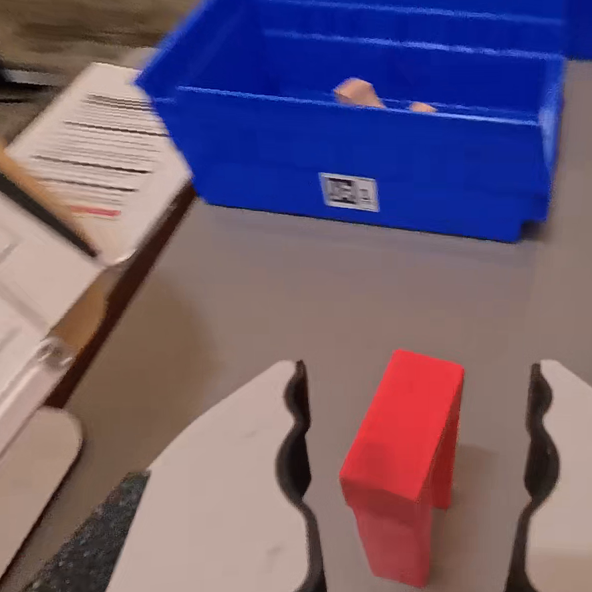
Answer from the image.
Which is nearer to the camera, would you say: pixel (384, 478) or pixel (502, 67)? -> pixel (384, 478)
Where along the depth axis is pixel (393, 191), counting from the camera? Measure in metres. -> 0.422 meters
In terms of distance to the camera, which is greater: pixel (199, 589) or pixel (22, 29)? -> pixel (22, 29)
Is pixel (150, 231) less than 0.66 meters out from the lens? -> yep
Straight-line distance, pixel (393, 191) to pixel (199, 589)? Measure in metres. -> 0.382 meters
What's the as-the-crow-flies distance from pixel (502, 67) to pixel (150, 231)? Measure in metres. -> 0.344 meters
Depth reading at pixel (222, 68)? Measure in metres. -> 0.535 meters
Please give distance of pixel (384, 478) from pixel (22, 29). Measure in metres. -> 3.016 meters
